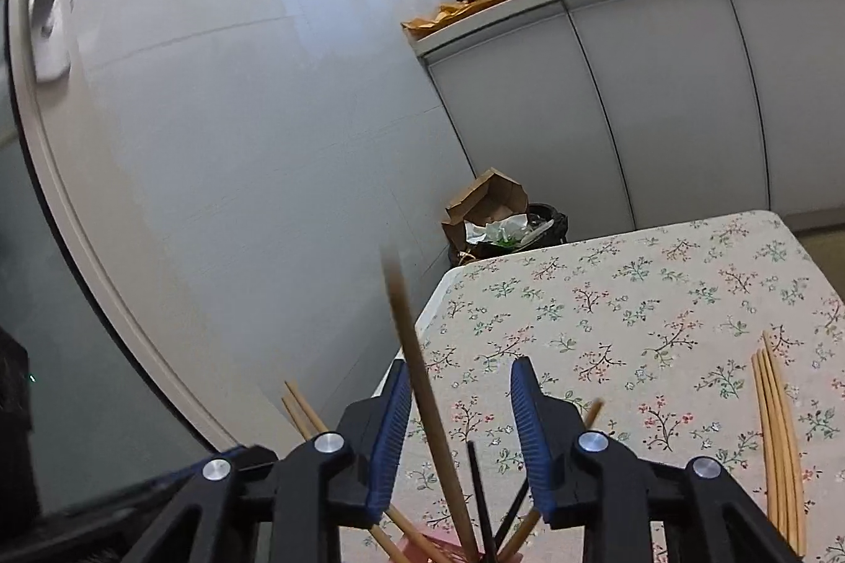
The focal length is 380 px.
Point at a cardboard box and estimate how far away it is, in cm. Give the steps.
Pixel: (491, 198)
Edges: (443, 231), (518, 183)
Span in pixels = √((518 − 443)² + (231 − 183)²) = 89 px
Physical span ≈ 21.0 cm
Distance = focal length × physical span / span in pixels = 380 × 21.0 / 89 = 89.7 cm
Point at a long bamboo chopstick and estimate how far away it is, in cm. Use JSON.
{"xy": [415, 537], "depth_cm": 19.0}
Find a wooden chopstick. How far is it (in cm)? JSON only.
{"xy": [774, 363], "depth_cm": 26.9}
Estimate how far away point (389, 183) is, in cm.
76.1
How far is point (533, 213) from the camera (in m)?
0.882
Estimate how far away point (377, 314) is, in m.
0.689
